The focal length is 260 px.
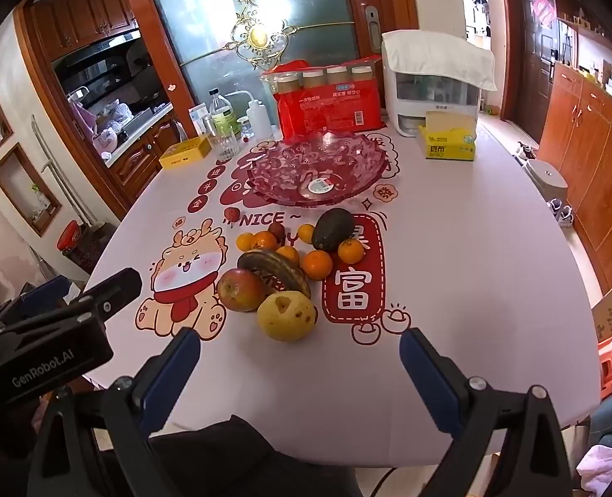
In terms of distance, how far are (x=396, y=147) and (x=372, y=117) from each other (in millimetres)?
128

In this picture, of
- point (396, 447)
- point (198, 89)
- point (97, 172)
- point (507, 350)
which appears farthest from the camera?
point (97, 172)

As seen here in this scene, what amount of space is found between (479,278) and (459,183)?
0.791ft

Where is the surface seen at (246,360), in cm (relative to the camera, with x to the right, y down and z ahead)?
(-8.2, 15.6, 32.3)

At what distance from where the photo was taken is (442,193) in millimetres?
456

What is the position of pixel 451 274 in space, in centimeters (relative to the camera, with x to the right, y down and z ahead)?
(22.6, 3.8, 34.6)

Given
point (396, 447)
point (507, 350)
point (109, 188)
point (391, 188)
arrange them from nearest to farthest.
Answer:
point (396, 447)
point (507, 350)
point (391, 188)
point (109, 188)

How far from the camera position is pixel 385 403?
0.255 m

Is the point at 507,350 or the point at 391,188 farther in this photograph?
the point at 391,188

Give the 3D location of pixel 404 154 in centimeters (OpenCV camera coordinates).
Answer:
(24.4, -23.5, 56.3)

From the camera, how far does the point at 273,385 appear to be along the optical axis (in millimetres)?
295

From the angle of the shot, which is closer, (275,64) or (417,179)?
(417,179)

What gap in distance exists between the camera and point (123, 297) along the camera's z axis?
0.358 feet

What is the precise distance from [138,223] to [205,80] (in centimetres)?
55.4

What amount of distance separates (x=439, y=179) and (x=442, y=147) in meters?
0.093

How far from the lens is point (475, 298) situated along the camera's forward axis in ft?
1.023

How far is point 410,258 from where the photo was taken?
37.9cm

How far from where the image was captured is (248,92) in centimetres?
72.7

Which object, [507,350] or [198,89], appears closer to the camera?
[507,350]

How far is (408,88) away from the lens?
498 millimetres

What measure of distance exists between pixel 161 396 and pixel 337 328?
284 mm

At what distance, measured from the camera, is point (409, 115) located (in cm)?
54.7

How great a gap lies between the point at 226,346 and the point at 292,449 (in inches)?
6.99
